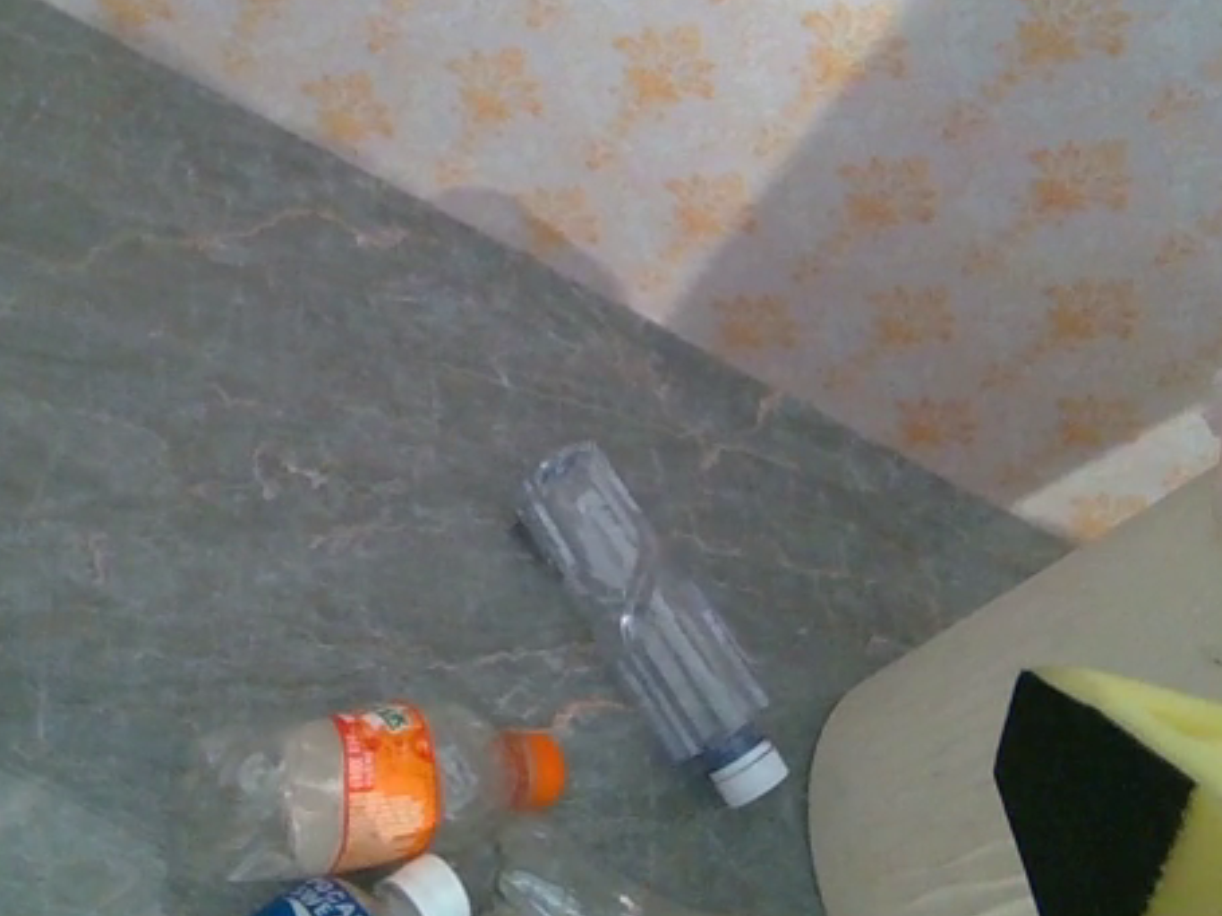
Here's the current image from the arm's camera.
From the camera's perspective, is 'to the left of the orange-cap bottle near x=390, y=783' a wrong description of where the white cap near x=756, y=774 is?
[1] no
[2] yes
2
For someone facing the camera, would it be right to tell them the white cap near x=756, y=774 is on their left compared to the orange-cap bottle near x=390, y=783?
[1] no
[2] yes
2
